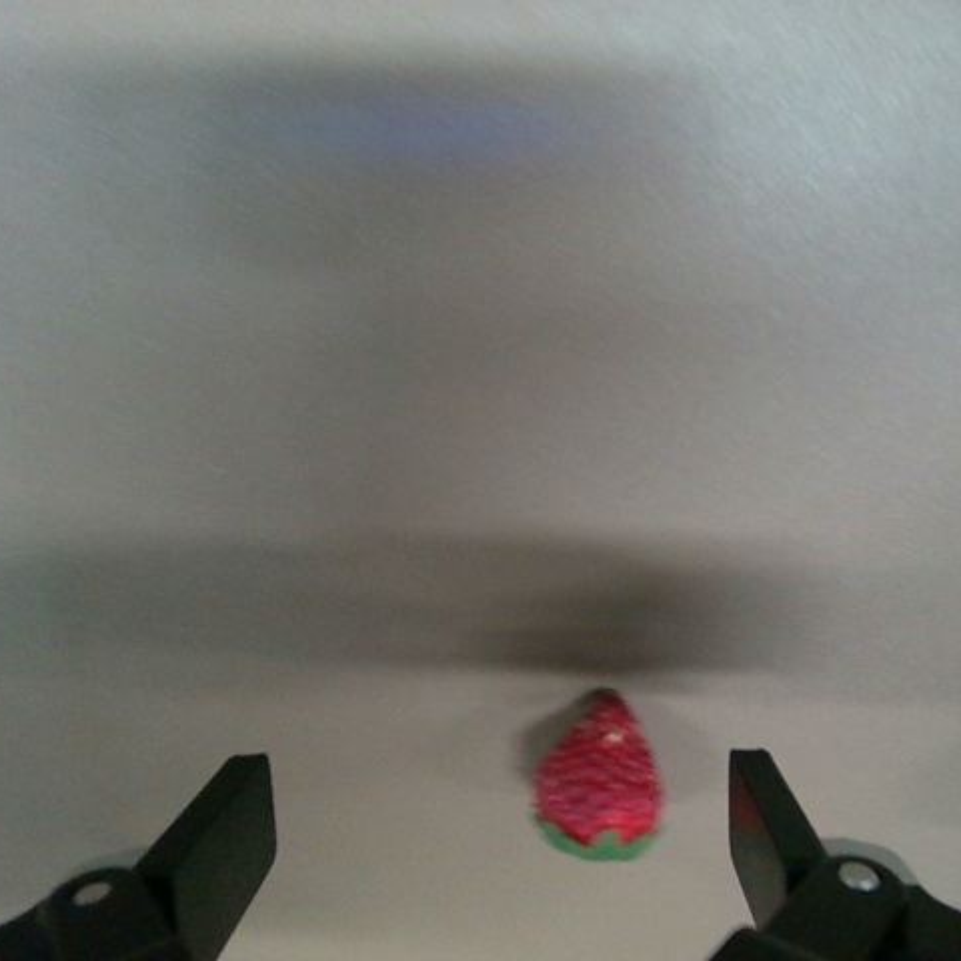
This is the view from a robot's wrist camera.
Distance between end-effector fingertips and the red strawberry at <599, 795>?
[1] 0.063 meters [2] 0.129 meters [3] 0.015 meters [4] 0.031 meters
[4] 0.031 meters
